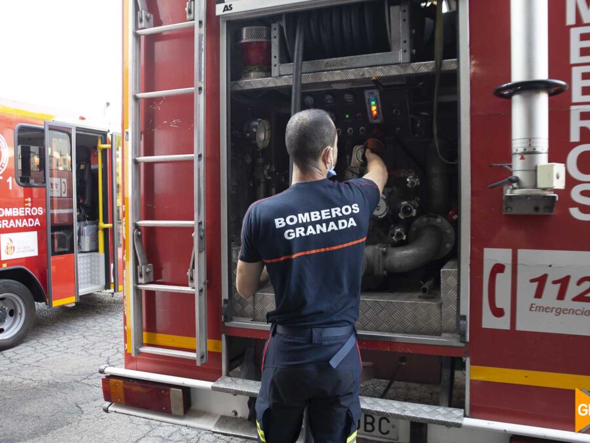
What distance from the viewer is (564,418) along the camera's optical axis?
206cm

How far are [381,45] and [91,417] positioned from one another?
377cm

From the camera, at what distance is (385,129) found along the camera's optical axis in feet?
11.9

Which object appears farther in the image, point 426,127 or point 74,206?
point 74,206

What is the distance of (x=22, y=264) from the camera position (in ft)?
20.3

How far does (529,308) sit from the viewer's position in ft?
6.94

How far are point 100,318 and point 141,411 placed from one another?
17.0 feet

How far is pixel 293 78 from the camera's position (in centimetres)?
270

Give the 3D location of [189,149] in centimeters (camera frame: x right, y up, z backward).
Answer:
(-62, 42, -283)

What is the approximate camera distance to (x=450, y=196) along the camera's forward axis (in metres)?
3.25

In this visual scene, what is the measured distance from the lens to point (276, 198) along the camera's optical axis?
202 centimetres

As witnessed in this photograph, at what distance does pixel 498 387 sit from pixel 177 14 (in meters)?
2.64

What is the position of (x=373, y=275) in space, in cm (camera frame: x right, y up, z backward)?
(50, -35, -306)

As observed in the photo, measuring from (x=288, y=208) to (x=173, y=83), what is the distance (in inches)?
54.0

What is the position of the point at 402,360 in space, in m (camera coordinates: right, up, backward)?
(0.62, -0.80, -2.75)

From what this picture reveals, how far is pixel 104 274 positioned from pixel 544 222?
687 centimetres

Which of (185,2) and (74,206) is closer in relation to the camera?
(185,2)

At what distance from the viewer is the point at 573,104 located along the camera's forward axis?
6.68ft

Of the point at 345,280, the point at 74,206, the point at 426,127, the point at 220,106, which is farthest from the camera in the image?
the point at 74,206

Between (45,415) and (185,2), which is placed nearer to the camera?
(185,2)

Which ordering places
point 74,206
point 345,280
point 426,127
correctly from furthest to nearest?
point 74,206 > point 426,127 > point 345,280

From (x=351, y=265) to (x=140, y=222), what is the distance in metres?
1.42

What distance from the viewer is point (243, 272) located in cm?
215
